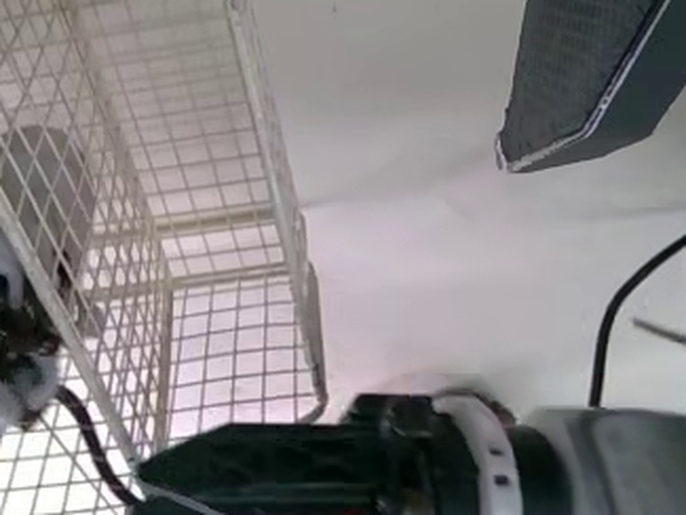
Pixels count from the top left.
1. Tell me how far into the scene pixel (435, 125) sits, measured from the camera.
14.4 inches.
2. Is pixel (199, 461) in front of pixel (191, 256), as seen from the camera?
Yes.
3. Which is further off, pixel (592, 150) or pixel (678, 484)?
Pixel (678, 484).
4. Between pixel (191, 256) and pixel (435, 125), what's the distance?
5.4 inches.
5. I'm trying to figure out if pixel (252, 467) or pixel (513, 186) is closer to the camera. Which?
Pixel (252, 467).
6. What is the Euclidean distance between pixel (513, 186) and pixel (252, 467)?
8.4 inches.
